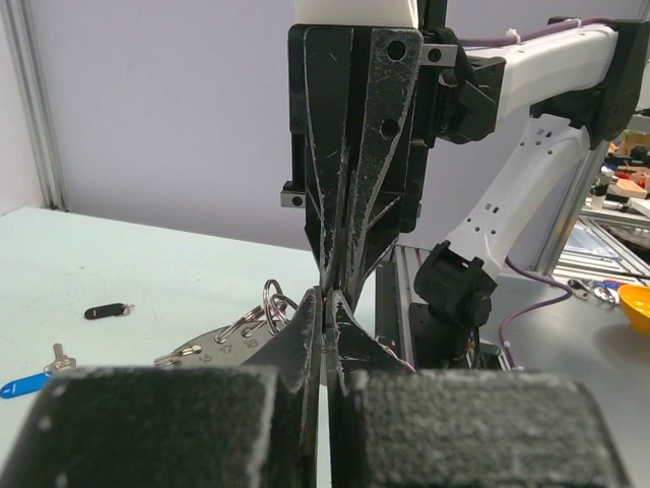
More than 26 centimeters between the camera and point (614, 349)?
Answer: Yes.
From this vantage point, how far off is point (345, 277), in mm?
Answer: 157 millimeters.
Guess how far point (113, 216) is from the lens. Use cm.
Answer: 84.7 centimeters.
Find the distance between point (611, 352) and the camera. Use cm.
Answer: 58.6 centimeters.
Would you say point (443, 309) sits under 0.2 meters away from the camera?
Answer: No.
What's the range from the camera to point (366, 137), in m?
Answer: 0.167 meters.
